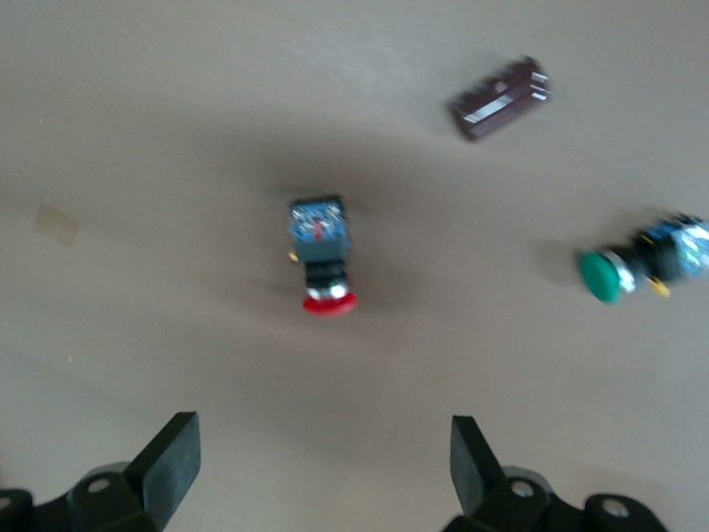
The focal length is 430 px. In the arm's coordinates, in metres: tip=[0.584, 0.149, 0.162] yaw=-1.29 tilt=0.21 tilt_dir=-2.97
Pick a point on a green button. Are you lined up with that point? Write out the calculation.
Green button: pixel (632, 266)
Going straight down, the gripper lands at: (344, 290)
Offset right in the picture: about 0.192 m
Offset up in the picture: about 0.017 m
Picture right, in the arm's axes = (cos(yaw), sin(yaw)) = (cos(-1.29), sin(-1.29)) = (0.277, -0.961)
Picture up, in the arm's axes = (-sin(yaw), cos(yaw)) = (0.961, 0.277)
Move = offset right * picture right + offset up * picture up = 0.192 * (0.277, -0.961) + 0.017 * (0.961, 0.277) = (0.070, -0.180) m
New position = tip + move = (0.584, 0.149) + (0.070, -0.180) = (0.654, -0.031) m
Length of the move = sqrt(0.070^2 + (-0.180)^2) = 0.193 m
Lined up (within 0.02 m)? 0.193 >= 0.02, so no
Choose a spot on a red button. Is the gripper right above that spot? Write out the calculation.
Red button: pixel (320, 256)
Going straight down, the gripper lands at: (344, 290)
Offset right in the picture: about -0.015 m
Offset up in the picture: about 0.025 m
Picture right, in the arm's axes = (cos(yaw), sin(yaw)) = (cos(-1.29), sin(-1.29)) = (0.277, -0.961)
Picture up, in the arm's axes = (-sin(yaw), cos(yaw)) = (0.961, 0.277)
Move = offset right * picture right + offset up * picture up = -0.015 * (0.277, -0.961) + 0.025 * (0.961, 0.277) = (0.020, 0.021) m
New position = tip + move = (0.584, 0.149) + (0.020, 0.021) = (0.604, 0.170) m
Length of the move = sqrt(0.020^2 + 0.021^2) = 0.029 m
Lined up (within 0.02 m)? 0.029 >= 0.02, so no
